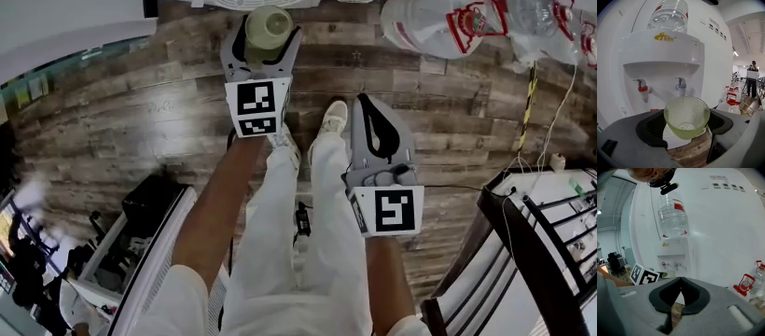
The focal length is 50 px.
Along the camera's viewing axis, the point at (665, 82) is 17.5 cm out.
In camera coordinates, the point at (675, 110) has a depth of 10.2 cm.
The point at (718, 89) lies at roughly 68.3 cm from the camera.
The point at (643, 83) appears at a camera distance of 13.8 cm.
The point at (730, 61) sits 67.8 cm from the camera.
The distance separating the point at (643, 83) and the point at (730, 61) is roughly 133.1 cm.
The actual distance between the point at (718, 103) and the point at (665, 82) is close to 106.9 cm.
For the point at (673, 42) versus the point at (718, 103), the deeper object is the point at (718, 103).
